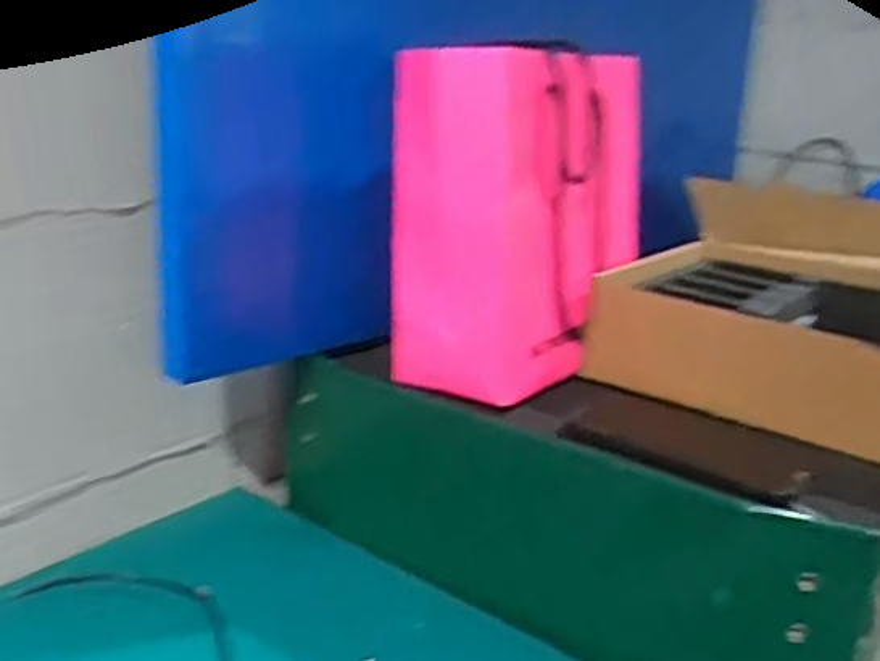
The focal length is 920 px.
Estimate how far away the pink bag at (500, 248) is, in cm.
73.1
